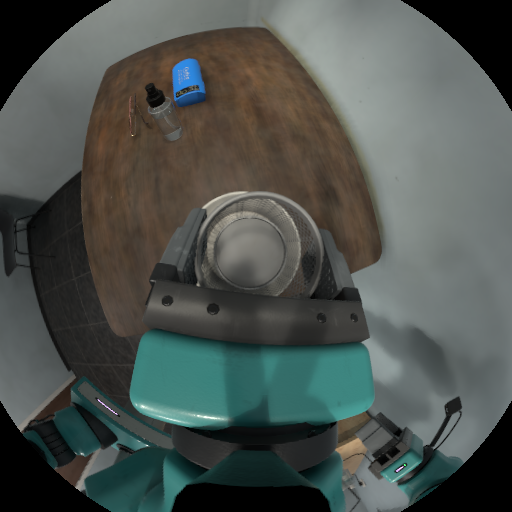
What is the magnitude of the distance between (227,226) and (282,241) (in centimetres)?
6.5

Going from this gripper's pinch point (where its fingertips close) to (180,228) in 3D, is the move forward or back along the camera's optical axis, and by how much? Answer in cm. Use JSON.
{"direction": "back", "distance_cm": 3.6}

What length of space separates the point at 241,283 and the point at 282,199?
121 millimetres

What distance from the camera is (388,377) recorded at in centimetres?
33.0

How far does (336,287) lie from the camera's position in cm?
8.8

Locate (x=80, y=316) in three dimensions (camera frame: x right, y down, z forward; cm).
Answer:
(-150.2, 51.8, 91.6)

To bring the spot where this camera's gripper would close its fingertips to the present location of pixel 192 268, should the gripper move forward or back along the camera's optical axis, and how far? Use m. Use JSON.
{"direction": "back", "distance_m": 0.034}

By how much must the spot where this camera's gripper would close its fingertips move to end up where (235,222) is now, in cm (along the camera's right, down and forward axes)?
(-2.6, -2.4, 6.5)

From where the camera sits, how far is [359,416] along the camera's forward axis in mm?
418

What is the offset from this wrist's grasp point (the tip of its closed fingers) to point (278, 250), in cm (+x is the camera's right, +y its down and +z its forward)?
(2.3, 0.7, 7.2)

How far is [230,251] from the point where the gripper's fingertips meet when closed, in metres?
0.07

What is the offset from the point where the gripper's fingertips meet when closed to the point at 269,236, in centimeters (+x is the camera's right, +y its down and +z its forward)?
(1.2, -0.8, 7.0)

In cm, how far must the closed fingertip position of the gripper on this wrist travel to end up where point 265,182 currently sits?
19.1

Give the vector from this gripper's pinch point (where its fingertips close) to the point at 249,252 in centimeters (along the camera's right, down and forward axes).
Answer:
(-1.0, 1.0, 6.8)

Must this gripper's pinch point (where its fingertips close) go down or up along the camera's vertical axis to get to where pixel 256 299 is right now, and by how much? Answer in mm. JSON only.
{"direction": "down", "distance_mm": 31}

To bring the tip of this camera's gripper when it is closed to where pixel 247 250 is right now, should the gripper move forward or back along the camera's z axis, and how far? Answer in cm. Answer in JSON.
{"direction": "forward", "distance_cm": 6.8}

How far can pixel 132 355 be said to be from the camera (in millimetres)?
987

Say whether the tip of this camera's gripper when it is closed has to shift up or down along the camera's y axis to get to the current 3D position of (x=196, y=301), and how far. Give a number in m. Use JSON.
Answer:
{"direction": "down", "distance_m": 0.031}

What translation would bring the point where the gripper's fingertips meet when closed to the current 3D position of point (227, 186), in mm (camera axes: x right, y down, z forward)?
(-51, -103, 148)
